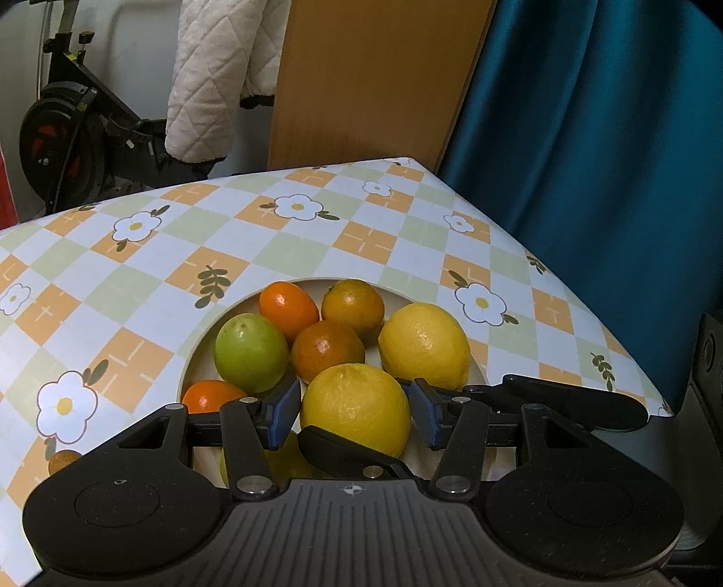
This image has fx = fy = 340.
<question>Depth order question: does the big dimpled yellow lemon at (354, 402) come after the point at (470, 229) going away from the camera? True or false?</question>
<answer>false</answer>
<question>Pick the farther one: the shallow cream dish at (192, 361) or the point at (576, 291).</question>
<answer>the point at (576, 291)</answer>
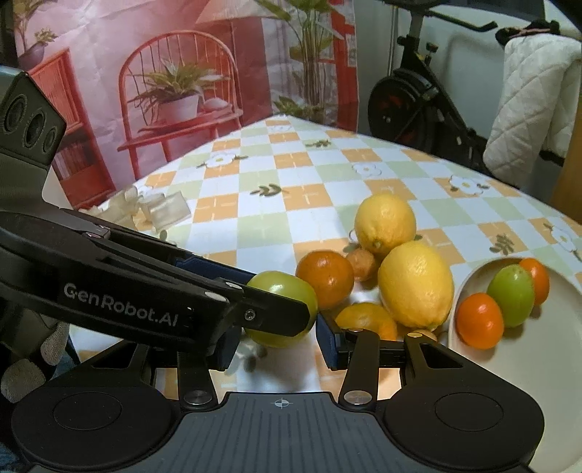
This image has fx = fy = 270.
<question>Depth order question: does the green fruit at (282, 286) come after the point at (275, 110) going away from the camera? True or false?</question>
<answer>false</answer>
<question>Pick the farther one: the point at (242, 132) or the point at (494, 362).</question>
<answer>the point at (242, 132)</answer>
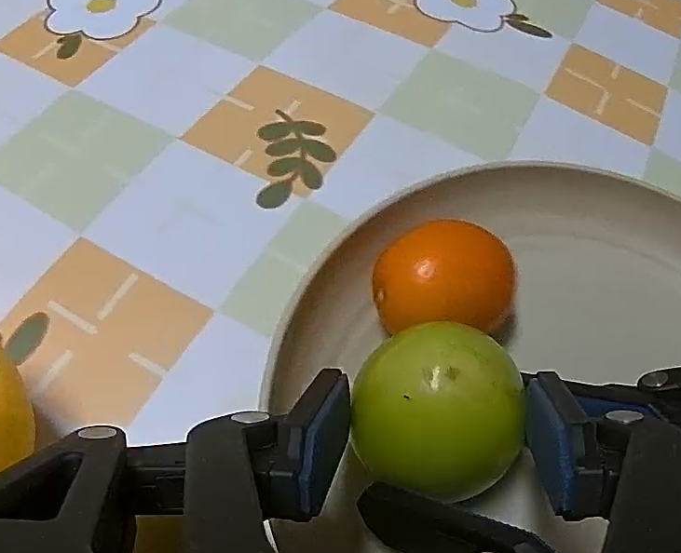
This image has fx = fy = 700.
<question>Depth order question: does the green fruit at (438, 411) come after the cream plate at (638, 236) going away from the camera? True or false?</question>
<answer>false</answer>
<question>Pick the farther one: the point at (121, 289) or the point at (643, 490).</question>
<answer>the point at (121, 289)</answer>
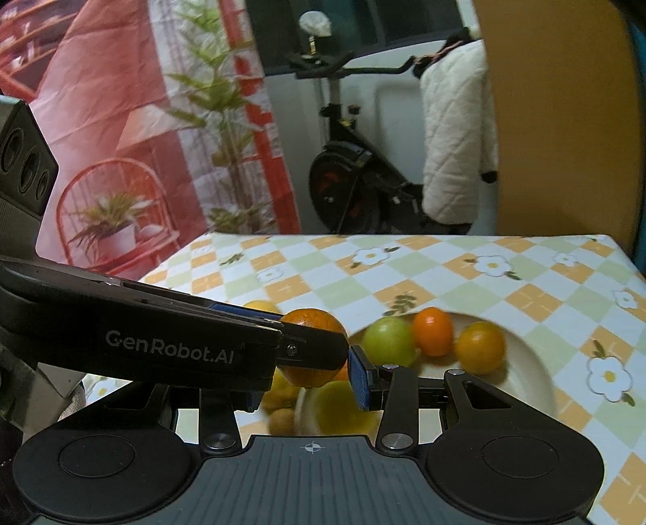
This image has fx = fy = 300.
<question>Depth order question: does the small brown fruit at (282, 420) come after the point at (208, 470) going away from the camera? True or false?</question>
<answer>true</answer>
<question>Pick the farther one: the plate at (529, 368) or the point at (450, 199).</question>
<answer>the point at (450, 199)</answer>
